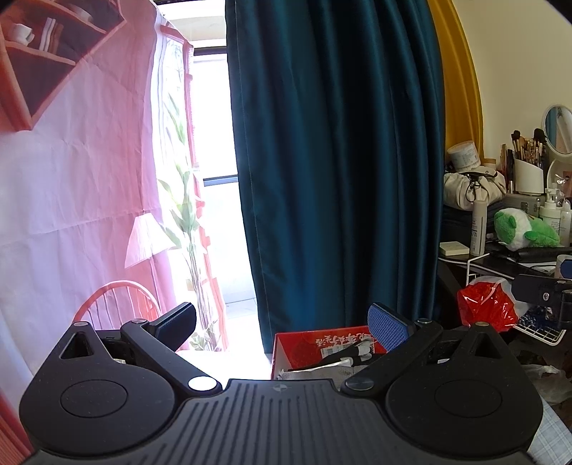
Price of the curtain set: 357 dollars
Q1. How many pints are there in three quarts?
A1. There are six pints in three quarts.

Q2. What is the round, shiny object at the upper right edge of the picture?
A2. It is a small mirror.

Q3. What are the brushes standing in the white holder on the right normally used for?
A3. They are normally used for putting on makeup.

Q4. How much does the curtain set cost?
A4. 357 dollars

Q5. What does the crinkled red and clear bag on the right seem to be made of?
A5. It seems to be made of thin plastic.

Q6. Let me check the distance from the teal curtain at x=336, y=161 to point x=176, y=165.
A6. 51.1 centimetres

